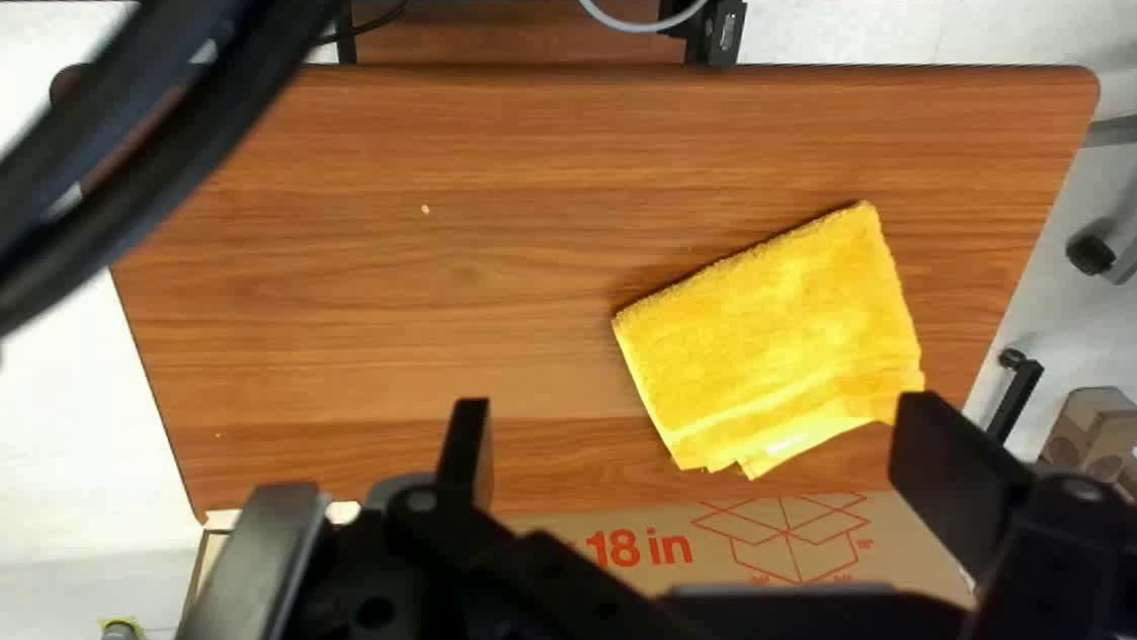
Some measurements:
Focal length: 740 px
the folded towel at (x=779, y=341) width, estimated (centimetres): 18.6
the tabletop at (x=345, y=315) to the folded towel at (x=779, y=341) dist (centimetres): 29.1
